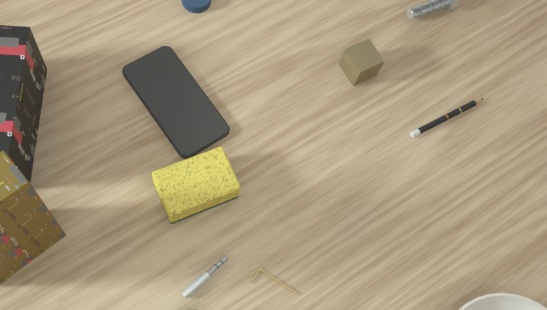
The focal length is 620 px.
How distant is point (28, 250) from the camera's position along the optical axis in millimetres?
660

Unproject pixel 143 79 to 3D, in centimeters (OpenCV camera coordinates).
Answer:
(-16.6, -9.6, 78.6)

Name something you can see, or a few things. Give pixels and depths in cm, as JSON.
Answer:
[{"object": "plug", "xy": [203, 278], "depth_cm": 69.8}, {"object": "sponge", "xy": [196, 185], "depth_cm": 71.1}, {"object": "phone", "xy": [176, 101], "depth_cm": 78.0}, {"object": "cube", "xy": [360, 62], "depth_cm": 80.2}]

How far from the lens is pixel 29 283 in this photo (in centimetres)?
68.2

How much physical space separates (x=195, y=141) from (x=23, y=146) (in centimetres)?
19.7

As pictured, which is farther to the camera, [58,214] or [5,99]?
[58,214]

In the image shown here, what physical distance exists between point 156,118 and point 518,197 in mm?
476

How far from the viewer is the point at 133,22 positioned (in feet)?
2.710

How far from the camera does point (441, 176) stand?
797 millimetres

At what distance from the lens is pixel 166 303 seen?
2.270ft

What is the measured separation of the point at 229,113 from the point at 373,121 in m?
0.191

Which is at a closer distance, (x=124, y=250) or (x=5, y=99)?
(x=5, y=99)

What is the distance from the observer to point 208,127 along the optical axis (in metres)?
0.772

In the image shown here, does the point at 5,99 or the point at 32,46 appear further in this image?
the point at 32,46

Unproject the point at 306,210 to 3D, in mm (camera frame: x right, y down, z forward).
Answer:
(40, 68, 755)

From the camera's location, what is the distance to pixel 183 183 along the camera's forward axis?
0.710 m

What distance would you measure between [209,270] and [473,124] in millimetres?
406

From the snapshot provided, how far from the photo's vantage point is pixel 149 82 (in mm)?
786
